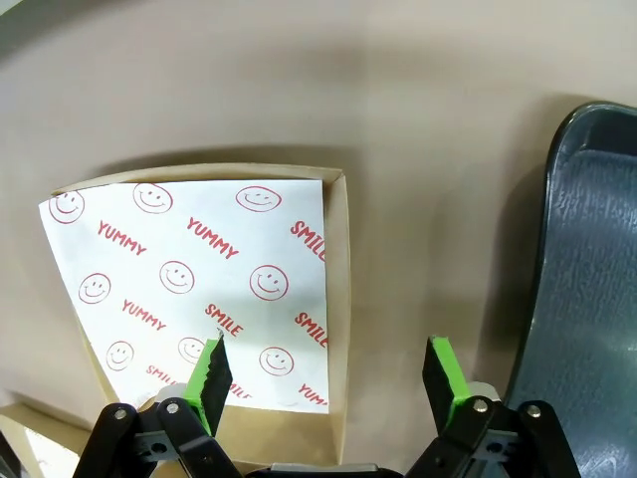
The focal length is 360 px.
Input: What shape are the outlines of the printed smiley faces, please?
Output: Round, like circles or ovals.
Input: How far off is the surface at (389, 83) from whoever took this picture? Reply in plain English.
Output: Approximately 12.5 centimeters.
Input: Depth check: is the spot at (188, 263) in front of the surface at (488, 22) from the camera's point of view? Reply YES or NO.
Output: NO
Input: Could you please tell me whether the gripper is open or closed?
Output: The gripper is open.
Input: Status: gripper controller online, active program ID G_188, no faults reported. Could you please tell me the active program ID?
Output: The active program ID is G_188.
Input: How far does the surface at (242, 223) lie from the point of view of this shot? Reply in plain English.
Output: It's about 14.8 centimeters away.
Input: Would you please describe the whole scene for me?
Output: A gripper with black and bright green fingers is above a pale beige surface. On the left is an open cardboard box holding white paper printed with red smiley faces and the words "YUMMY" and "SMILE". On the right is part of a dark, shiny tray-like object with rounded corners.
